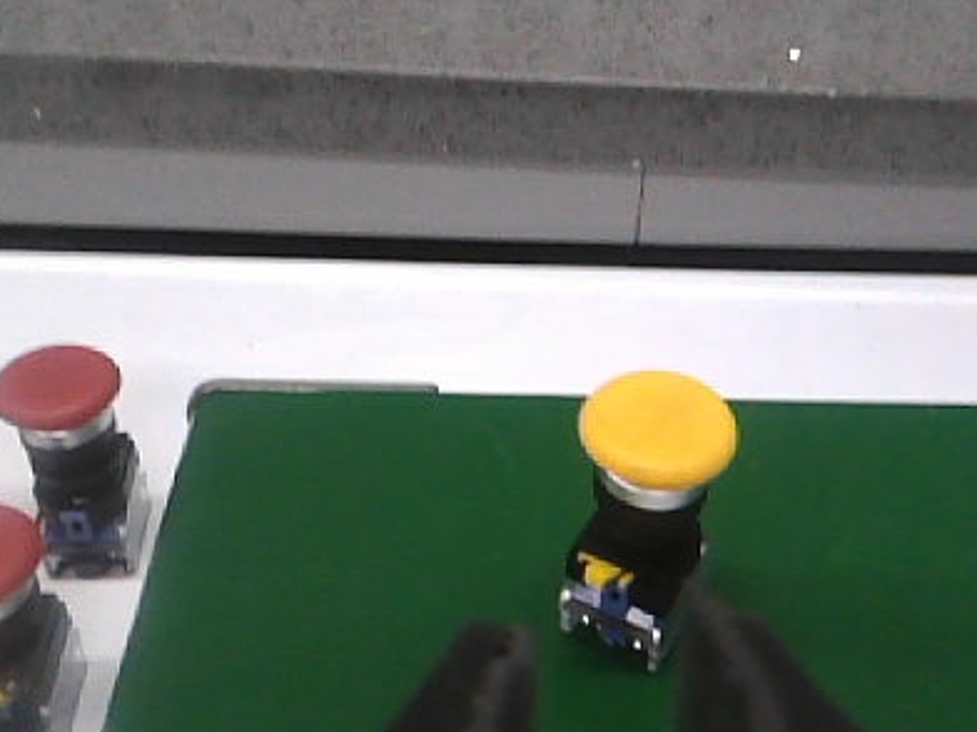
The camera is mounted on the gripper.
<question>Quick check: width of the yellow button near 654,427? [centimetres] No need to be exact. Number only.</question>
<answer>4</answer>
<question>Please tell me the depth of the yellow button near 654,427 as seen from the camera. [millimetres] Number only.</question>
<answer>301</answer>
